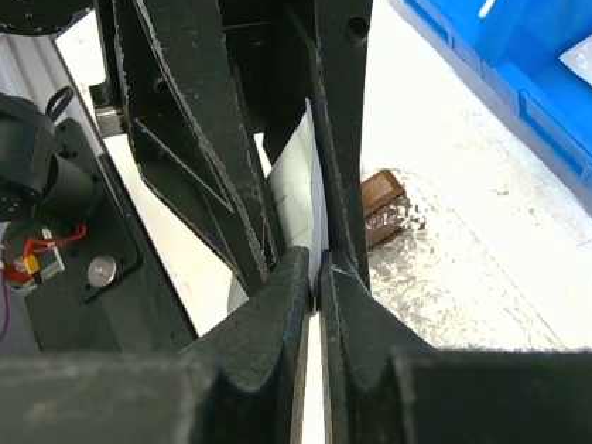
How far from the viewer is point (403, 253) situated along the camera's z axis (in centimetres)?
43.1

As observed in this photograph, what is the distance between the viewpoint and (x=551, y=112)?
36.9 cm

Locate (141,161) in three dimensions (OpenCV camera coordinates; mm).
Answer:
(-50, -20, 185)

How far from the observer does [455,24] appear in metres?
0.417

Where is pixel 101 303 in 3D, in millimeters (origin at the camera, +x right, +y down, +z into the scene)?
(-176, 73, 516)

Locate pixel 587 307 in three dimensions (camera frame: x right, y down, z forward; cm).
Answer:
(20.1, 5.9, 37.5)

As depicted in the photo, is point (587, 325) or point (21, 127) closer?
point (587, 325)

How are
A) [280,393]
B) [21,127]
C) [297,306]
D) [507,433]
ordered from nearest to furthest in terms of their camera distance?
1. [507,433]
2. [280,393]
3. [297,306]
4. [21,127]

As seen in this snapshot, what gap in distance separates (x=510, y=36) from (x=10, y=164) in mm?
380

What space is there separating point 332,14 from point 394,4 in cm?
40.3

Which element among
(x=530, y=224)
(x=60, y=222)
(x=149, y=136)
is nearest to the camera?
(x=149, y=136)

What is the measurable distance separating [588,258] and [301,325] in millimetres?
347

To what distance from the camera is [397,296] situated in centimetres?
42.3

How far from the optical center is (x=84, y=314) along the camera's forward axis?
20.43 inches

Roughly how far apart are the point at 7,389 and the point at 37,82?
695 millimetres

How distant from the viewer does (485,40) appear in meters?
0.389

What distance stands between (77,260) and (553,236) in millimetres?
417

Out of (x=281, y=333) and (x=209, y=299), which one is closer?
(x=281, y=333)

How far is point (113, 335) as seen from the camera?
501 millimetres

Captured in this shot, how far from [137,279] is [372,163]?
0.768 feet

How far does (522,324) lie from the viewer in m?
0.386

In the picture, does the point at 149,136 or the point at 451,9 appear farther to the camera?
the point at 451,9

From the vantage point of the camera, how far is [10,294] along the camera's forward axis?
0.558m
